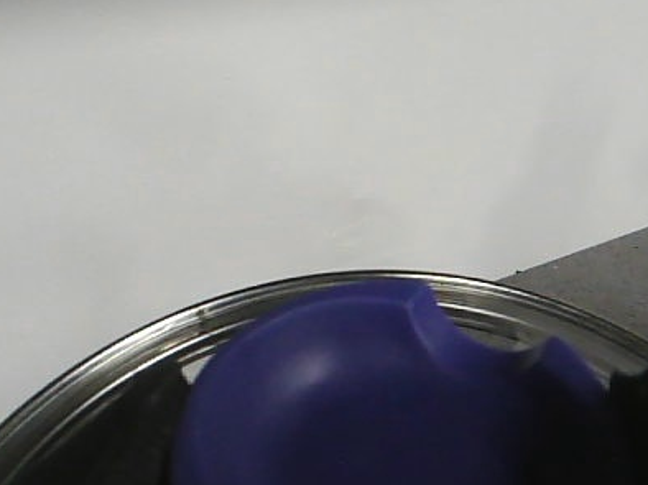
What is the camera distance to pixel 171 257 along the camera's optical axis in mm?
451

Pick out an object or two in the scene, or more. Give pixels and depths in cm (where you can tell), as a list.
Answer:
- glass lid (91, 393)
- lid knob (370, 464): 11.6 cm

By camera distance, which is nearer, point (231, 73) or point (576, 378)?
point (576, 378)

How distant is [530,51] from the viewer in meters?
0.495

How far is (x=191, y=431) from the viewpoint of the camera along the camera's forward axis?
0.105 m

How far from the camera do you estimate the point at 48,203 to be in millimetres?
404

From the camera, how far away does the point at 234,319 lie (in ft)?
0.640

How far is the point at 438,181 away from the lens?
51.6cm

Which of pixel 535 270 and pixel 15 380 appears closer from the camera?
pixel 15 380

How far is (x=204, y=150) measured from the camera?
16.79 inches

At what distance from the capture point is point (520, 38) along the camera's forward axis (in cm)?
48.6

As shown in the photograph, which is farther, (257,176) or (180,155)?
(257,176)

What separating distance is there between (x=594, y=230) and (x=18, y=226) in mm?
419

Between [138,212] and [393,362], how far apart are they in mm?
322

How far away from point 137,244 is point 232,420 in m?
0.334

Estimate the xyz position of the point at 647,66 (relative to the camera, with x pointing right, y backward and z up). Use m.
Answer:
(0.229, -0.553, 0.125)

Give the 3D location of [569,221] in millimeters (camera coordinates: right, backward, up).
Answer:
(187, -603, 16)

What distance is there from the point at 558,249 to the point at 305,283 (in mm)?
450
